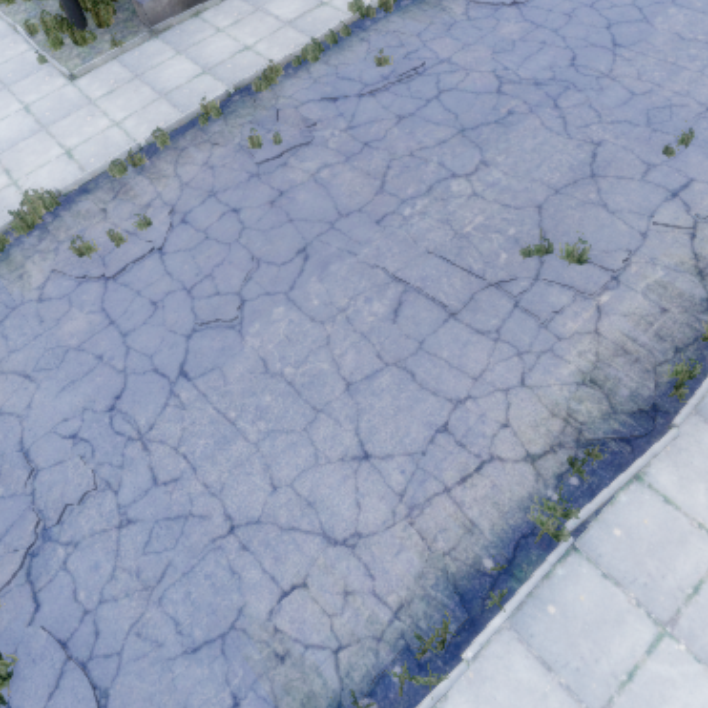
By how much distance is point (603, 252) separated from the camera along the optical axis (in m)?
7.83

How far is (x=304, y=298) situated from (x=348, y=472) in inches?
97.5

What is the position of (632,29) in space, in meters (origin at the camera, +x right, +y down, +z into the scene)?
(4.94, -5.77, 10.13)

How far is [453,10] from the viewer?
1119 cm

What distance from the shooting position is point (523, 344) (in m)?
7.35

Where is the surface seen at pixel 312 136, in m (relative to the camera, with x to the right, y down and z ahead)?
(-0.69, -3.65, 9.81)

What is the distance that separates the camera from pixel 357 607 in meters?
6.20

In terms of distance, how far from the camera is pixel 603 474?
21.2 ft

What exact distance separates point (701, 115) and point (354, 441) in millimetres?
7233

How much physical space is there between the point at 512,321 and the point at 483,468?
1.91m

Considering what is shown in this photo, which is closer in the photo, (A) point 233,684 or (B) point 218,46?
(A) point 233,684

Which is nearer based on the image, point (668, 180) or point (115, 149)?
point (668, 180)

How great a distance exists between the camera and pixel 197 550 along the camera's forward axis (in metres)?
6.71

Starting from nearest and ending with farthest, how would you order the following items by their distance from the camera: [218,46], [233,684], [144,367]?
[233,684]
[144,367]
[218,46]

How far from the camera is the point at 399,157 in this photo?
9299mm

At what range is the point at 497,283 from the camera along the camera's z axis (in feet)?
25.7

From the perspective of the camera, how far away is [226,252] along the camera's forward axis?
8.79m

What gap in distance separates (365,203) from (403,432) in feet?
12.0

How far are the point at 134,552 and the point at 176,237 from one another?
14.7 feet

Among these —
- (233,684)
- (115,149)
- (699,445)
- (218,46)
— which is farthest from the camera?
(218,46)

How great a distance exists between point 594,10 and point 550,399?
8072 mm

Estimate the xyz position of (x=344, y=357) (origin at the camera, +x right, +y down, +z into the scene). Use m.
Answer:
(-0.11, 0.00, 7.62)

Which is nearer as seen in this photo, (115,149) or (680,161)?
(680,161)
